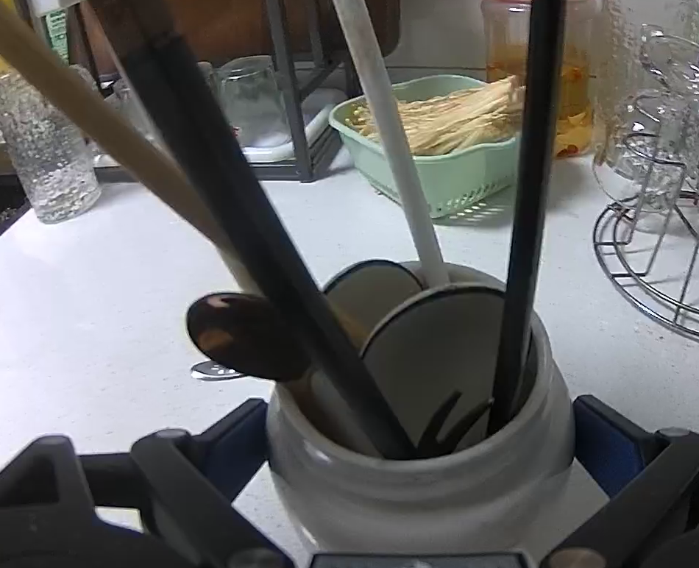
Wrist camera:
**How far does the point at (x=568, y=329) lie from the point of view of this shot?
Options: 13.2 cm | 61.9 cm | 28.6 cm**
28.6 cm

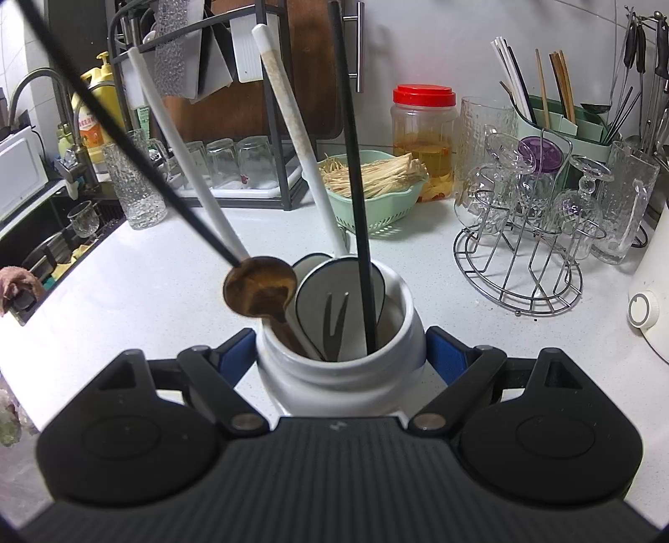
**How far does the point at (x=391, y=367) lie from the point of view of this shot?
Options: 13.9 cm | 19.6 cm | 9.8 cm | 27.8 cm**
9.8 cm

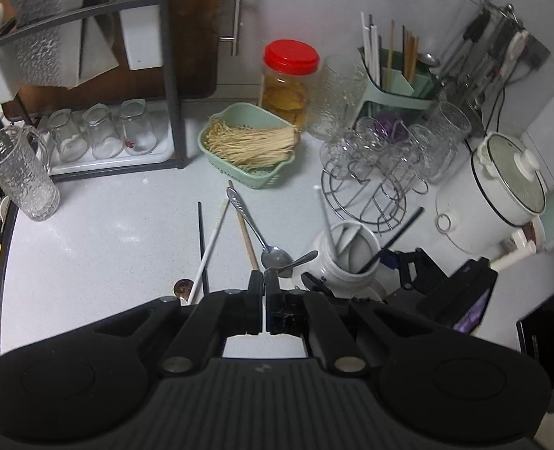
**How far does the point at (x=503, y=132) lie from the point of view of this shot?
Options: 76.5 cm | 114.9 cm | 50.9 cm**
76.5 cm

